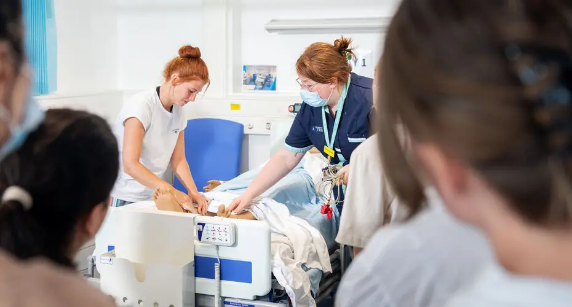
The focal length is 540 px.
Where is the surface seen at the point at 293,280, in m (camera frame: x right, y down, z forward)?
(0.03, 0.54, 2.31)

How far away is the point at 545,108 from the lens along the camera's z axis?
1.69ft

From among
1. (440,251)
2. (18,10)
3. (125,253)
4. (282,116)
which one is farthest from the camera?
(282,116)

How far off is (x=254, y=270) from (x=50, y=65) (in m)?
2.82

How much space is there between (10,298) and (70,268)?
425mm

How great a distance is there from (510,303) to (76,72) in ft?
15.1

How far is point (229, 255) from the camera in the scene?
224 cm

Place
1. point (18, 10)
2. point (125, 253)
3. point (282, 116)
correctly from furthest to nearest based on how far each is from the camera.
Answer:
point (282, 116) > point (125, 253) > point (18, 10)

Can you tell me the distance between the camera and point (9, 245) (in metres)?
0.90

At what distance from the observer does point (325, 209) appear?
9.50 feet

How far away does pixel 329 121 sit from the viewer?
2.86m

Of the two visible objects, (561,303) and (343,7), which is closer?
(561,303)

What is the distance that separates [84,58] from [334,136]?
9.41 ft

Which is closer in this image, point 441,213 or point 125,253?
point 441,213

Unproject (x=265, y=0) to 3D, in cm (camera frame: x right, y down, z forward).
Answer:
(-19, -138, 489)

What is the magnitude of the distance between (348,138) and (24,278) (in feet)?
7.43

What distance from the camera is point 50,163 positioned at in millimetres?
979

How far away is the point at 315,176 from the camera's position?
3.72 meters

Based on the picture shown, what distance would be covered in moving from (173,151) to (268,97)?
1507 mm

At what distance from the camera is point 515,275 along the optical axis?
0.59 meters

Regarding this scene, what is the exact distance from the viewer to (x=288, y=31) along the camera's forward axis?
4.71 m

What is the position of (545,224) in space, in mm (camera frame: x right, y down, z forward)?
(264, 72, 553)
